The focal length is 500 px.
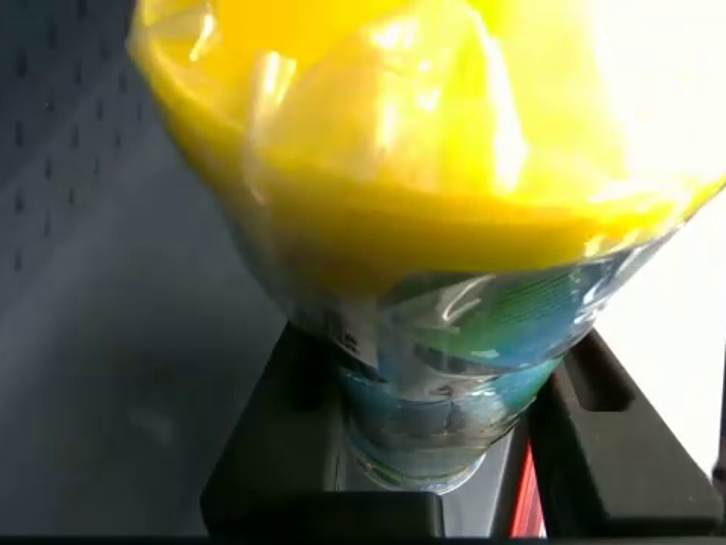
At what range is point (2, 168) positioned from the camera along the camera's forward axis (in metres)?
0.276

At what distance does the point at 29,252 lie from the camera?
30.1 cm

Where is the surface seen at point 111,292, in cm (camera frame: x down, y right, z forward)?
(1.2, -14.3, 29.3)

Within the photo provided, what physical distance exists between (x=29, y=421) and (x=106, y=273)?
87 millimetres

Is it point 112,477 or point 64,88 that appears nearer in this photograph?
point 112,477

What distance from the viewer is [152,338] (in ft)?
0.909

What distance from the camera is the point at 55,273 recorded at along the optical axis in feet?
0.992

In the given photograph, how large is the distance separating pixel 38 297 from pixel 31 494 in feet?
0.357

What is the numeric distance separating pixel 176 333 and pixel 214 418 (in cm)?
5.4

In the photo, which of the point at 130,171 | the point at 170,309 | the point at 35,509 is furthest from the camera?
the point at 130,171

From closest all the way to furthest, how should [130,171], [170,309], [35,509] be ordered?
[35,509] → [170,309] → [130,171]

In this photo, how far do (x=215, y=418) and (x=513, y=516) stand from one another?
0.151 m

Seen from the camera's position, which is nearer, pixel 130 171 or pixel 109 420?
pixel 109 420

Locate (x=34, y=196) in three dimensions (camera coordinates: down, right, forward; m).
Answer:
(-0.043, -0.187, 0.296)

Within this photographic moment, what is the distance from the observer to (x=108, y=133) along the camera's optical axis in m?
0.337

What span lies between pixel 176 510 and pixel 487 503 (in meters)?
0.144

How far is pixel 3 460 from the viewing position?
248 mm

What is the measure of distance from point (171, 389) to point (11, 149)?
156 millimetres

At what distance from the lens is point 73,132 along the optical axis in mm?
313

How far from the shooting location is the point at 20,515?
23.5 cm

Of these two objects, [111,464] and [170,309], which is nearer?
[111,464]

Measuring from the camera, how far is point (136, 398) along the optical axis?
260 mm

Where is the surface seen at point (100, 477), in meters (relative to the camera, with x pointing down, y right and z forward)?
(0.097, -0.124, 0.241)
